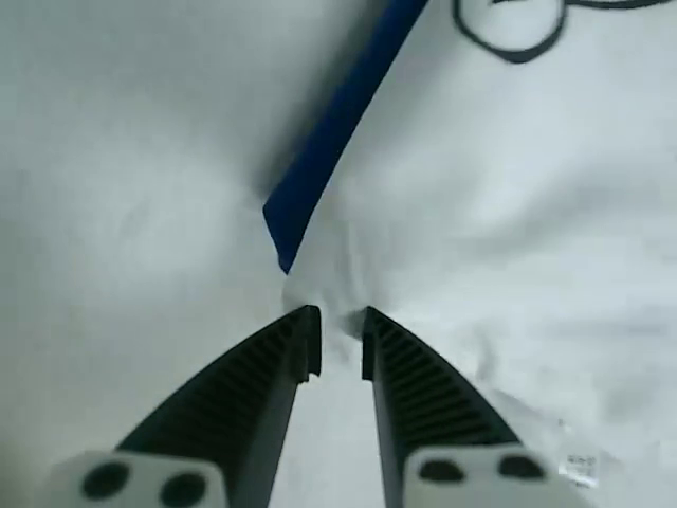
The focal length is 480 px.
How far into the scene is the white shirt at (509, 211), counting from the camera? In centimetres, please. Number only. 15.5
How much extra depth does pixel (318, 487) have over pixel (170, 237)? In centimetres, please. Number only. 4.3
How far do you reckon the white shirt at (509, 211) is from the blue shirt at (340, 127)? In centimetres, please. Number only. 6.1
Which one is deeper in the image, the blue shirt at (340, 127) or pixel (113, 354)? pixel (113, 354)
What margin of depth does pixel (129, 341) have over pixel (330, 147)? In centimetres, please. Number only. 5.5
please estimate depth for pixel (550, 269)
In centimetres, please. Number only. 16.4
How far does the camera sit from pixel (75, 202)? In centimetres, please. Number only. 17.6
